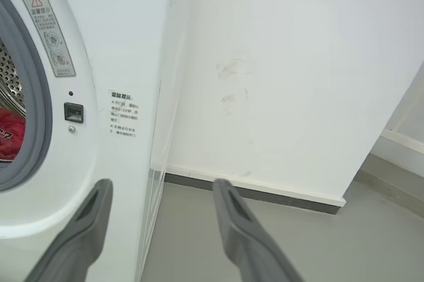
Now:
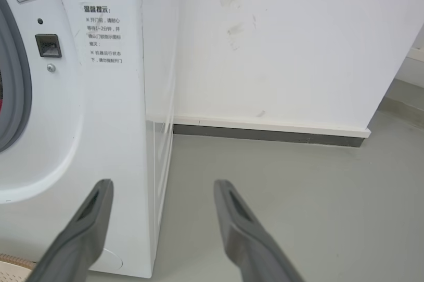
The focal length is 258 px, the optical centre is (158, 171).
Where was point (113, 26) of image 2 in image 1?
[132, 110]
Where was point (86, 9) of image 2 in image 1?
[113, 94]
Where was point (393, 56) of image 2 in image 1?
[366, 138]
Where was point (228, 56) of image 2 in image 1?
[221, 120]
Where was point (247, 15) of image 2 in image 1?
[241, 89]
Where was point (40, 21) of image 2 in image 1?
[71, 93]
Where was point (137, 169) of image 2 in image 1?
[133, 223]
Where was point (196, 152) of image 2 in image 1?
[184, 202]
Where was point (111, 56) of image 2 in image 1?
[126, 131]
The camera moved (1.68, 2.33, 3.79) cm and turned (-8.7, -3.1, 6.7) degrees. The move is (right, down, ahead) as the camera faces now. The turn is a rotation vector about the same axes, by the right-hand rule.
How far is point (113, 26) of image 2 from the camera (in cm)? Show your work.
Same point in image 1: (132, 110)
Lens distortion: small
Without the rotation = (132, 110) rotated by (8.7, 3.1, -6.7) degrees = (136, 70)
Disparity in y = 70 - 26 = 44 px
Pixels from centre = 70 - 171 = -101 px
Depth = (focal length * move down - pixels from centre * move ahead) / disparity = (258 * 2.33 - (-101) * 3.79) / 44 = (601.14 - (-382.79)) / 44 = 983.93 / 44 = 22.4 cm
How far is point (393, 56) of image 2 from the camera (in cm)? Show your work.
Same point in image 1: (366, 138)
Lens distortion: too large to triangulate
Estimated depth ≈ 70.8 cm
